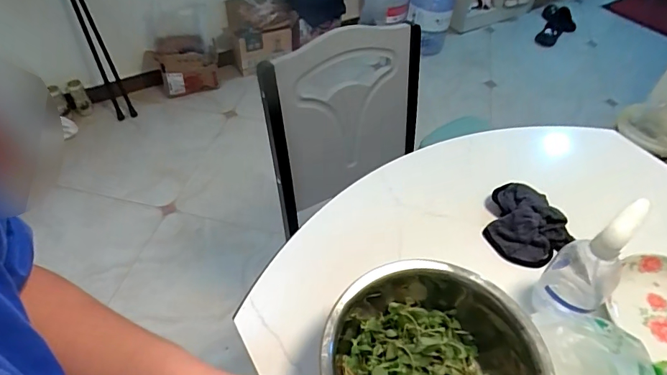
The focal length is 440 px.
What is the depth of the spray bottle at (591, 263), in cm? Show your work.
Edges: (646, 198), (554, 307)
True span ≈ 18.6 cm
Apparent span = √((646 - 554)² + (307 - 198)²) = 143 px
Distance = focal length · true span / apparent span = 440 · 18.6 / 143 = 57.2 cm
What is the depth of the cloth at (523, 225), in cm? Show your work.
Edges: (492, 192), (552, 257)
True span ≈ 14.8 cm
Apparent span = √((552 - 492)² + (257 - 192)²) = 88 px
Distance = focal length · true span / apparent span = 440 · 14.8 / 88 = 74.0 cm
